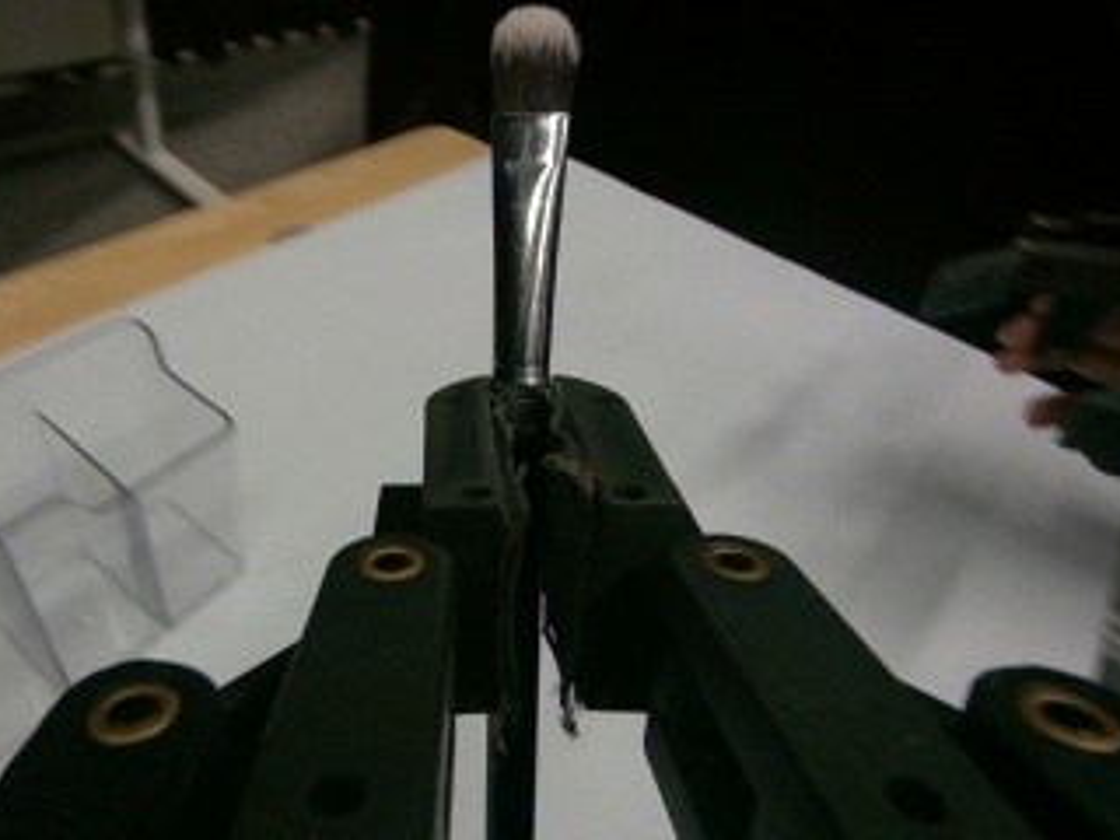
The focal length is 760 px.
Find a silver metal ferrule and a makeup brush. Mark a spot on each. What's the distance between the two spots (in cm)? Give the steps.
Silver metal ferrule: pixel (526, 134), depth ≈ 9.0 cm
Makeup brush: pixel (533, 50), depth ≈ 8.8 cm
Gap in the image plane ≈ 0.9 cm
Depth gap = 9.0 − 8.8 = 0.2 cm
Straight-line distance = √(gap in the image plane² + depth gap²) = √(0.9² + 0.2²) = 0.9 cm
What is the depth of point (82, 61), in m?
1.61
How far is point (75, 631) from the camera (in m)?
0.26
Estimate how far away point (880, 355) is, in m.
0.51
